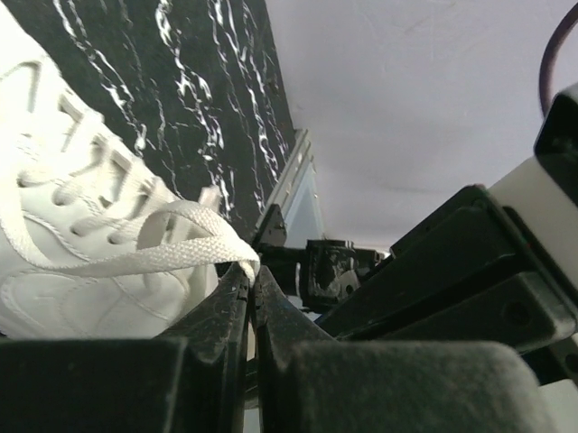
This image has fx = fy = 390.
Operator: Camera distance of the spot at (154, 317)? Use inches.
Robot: 6.7
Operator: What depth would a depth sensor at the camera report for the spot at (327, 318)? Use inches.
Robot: 6.3
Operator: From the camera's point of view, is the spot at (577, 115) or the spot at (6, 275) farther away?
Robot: spot at (6, 275)
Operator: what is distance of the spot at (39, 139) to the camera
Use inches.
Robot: 5.5
